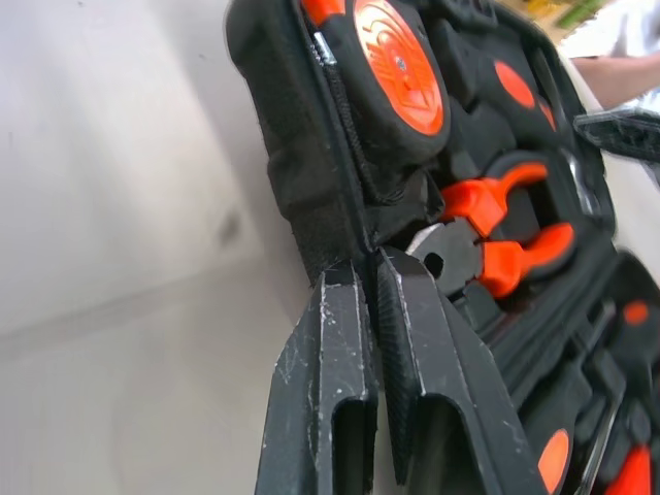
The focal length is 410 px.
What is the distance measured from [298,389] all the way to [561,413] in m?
0.122

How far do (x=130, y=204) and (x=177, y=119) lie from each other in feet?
0.106

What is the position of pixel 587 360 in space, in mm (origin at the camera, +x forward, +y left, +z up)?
(165, -104, -46)

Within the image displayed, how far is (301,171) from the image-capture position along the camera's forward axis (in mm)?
101

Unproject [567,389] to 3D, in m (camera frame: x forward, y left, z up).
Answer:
(0.147, -0.085, -0.051)

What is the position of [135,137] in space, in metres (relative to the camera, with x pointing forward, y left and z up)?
(0.109, 0.053, 0.030)

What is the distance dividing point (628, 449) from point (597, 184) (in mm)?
139

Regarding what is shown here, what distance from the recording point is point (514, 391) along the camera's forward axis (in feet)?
0.435

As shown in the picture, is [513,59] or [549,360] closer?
[549,360]

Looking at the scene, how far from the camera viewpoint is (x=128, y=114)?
111 millimetres

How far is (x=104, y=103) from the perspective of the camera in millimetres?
109

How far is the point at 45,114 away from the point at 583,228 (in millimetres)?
213

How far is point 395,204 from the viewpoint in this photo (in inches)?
4.37

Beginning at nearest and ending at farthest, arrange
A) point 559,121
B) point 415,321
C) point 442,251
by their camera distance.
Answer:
point 415,321, point 442,251, point 559,121

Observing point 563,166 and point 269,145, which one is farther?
point 563,166

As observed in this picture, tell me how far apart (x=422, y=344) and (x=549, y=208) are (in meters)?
0.150

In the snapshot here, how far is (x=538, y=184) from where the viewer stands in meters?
0.182

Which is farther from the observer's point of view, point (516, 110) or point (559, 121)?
point (559, 121)

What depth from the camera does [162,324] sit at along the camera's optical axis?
9.6cm

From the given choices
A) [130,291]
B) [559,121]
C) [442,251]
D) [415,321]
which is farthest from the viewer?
[559,121]

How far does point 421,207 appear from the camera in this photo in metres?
0.119

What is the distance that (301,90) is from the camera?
93 millimetres

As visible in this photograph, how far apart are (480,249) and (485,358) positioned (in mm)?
79
